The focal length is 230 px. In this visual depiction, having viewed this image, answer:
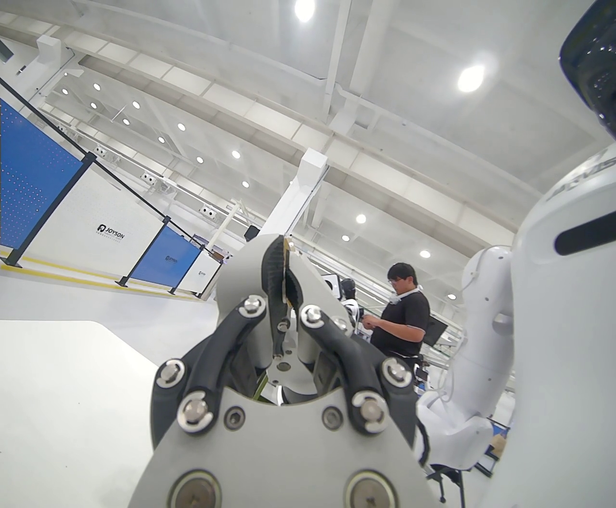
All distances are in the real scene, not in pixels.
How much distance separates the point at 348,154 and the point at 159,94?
430.8cm

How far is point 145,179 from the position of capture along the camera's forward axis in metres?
5.896

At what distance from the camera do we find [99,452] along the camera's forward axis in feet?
0.932

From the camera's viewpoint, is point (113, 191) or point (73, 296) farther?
point (113, 191)

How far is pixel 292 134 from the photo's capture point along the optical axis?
412.3cm

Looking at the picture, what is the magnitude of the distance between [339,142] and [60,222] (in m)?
3.957

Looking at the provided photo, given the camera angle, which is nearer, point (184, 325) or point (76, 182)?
point (76, 182)

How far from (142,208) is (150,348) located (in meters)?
1.706

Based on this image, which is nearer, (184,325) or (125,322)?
(125,322)

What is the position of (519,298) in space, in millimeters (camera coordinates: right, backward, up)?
(252, -240, -47)

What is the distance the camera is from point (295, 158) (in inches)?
178.47

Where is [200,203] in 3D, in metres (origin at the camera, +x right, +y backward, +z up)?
(-2.494, -6.280, 1.466)

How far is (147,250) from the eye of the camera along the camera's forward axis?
3.246m

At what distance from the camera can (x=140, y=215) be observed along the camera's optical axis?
2812 millimetres

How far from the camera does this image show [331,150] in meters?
3.975

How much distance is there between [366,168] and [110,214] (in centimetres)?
374.9

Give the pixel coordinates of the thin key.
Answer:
[284,284]

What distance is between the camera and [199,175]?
20.646ft
